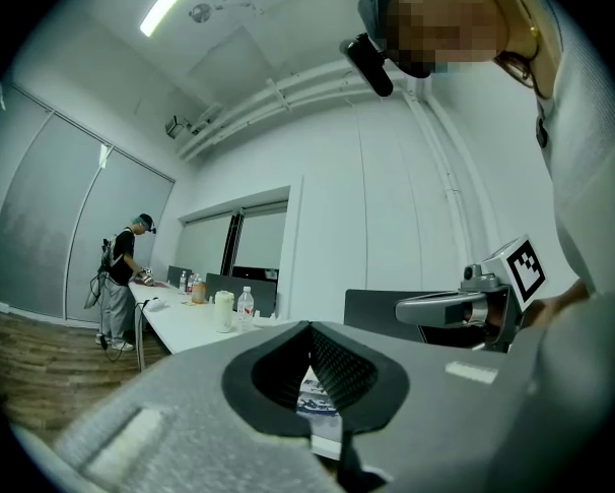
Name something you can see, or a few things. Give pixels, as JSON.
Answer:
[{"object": "mat", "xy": [320, 403]}]

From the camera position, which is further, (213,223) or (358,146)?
(213,223)

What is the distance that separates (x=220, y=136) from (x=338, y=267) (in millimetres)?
2244

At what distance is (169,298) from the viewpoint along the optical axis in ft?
3.096

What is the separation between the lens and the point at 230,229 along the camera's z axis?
5.215ft

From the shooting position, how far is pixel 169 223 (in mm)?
1906

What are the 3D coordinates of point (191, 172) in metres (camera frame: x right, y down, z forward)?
(-2.028, -1.302, 2.146)

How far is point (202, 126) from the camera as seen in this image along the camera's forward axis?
1.645 meters

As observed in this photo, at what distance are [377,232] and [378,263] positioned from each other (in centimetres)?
18.6

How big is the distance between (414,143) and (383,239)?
0.801 m

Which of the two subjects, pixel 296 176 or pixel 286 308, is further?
pixel 296 176

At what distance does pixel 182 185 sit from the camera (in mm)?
2036

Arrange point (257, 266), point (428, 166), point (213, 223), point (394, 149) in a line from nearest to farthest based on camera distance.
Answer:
point (428, 166), point (394, 149), point (257, 266), point (213, 223)

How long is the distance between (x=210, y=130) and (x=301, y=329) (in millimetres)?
2548

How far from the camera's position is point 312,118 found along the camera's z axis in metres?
1.379

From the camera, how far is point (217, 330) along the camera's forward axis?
59.3 centimetres

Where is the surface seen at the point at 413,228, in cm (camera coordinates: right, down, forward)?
(60.6, -10.5, 77.4)

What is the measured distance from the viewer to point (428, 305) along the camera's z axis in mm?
132
